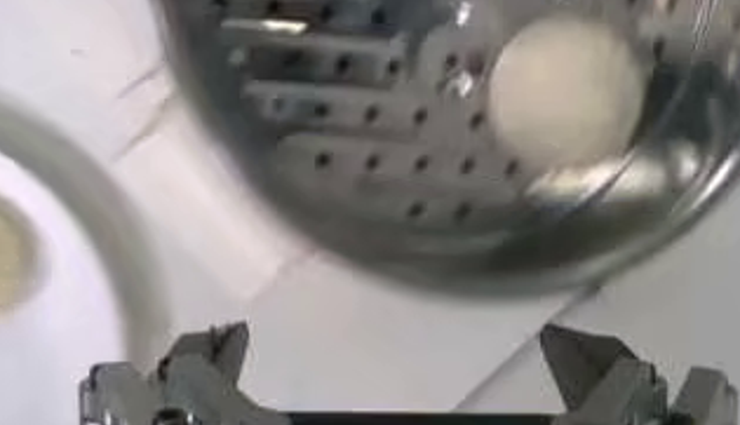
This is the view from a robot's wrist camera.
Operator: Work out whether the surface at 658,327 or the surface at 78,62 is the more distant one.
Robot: The surface at 658,327
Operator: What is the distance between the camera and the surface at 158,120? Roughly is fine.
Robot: 48 centimetres
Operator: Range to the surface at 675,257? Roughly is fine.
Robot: 60 centimetres
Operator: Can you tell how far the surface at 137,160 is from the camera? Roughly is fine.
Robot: 49 centimetres
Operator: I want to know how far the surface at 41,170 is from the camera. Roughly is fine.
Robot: 47 centimetres
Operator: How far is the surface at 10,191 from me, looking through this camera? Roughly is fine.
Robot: 45 centimetres
